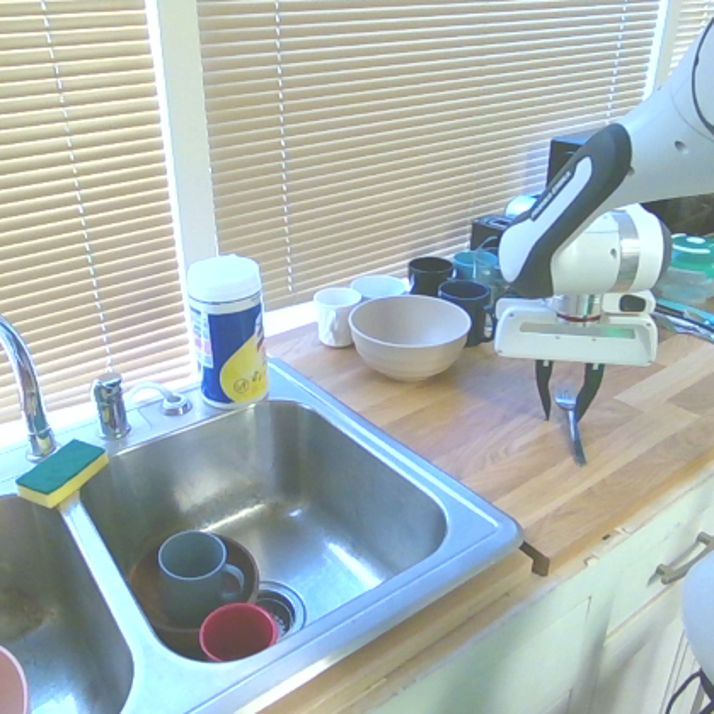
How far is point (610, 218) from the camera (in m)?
0.735
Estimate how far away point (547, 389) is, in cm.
92.6
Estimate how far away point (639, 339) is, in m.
0.860
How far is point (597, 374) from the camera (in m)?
0.899
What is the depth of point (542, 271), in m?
0.726
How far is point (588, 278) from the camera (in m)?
0.732
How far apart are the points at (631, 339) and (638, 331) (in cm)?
1.4
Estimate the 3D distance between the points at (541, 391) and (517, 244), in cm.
28.6
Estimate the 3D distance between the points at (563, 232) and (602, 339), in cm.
27.8
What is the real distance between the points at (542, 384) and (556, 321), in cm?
9.8
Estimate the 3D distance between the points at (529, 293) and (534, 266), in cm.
4.1
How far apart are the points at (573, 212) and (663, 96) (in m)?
0.126
